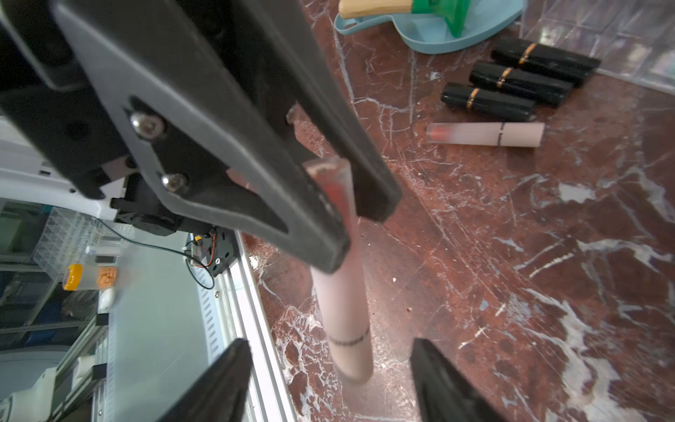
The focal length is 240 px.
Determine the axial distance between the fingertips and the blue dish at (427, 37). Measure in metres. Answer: Approximately 0.281 m.
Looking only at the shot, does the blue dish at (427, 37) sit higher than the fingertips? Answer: Yes.
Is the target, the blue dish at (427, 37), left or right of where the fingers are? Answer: Right for the blue dish at (427, 37).
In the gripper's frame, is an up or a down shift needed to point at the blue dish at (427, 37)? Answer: The gripper should go up.
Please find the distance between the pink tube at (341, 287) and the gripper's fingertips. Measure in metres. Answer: 0.033 m away.
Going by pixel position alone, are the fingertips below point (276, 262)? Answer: Yes.
